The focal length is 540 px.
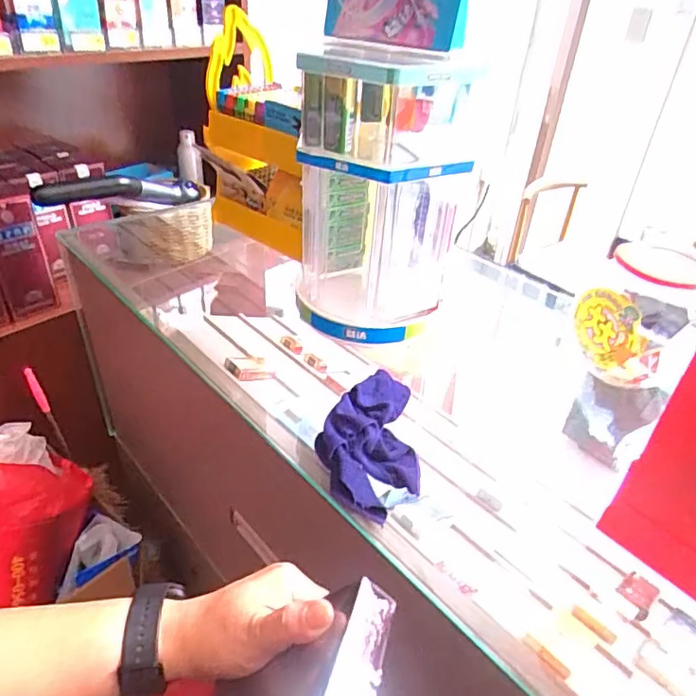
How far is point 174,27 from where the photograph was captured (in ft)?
3.572

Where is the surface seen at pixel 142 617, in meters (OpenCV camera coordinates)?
(-0.127, 0.166, 0.334)

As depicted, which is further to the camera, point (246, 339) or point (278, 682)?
point (246, 339)

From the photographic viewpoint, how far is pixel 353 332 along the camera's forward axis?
0.684 metres

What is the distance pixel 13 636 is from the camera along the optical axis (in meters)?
0.321

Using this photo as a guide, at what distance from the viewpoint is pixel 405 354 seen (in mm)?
1159

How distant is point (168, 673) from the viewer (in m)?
0.314

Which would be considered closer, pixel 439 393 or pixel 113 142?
pixel 439 393

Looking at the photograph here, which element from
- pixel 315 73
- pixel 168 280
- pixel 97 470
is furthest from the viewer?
pixel 168 280

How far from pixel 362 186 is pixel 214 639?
23.74 inches

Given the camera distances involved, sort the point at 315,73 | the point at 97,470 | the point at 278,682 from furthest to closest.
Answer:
1. the point at 97,470
2. the point at 315,73
3. the point at 278,682

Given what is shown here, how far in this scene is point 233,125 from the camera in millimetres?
889

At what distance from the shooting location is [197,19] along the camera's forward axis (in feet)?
3.523

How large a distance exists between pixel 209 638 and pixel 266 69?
1.059m

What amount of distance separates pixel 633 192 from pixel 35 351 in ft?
8.191

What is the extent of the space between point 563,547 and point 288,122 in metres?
0.752

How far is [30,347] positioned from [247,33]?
0.718 meters

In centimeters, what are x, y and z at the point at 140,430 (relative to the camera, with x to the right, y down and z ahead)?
(-48.3, 19.2, 125.5)

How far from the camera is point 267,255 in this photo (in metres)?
1.498

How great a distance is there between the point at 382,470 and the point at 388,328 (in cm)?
21.2

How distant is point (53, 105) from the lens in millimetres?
1266

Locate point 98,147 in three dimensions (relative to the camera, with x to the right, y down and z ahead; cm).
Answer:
(-63.0, -50.6, 136.5)

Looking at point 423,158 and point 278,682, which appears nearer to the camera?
point 278,682
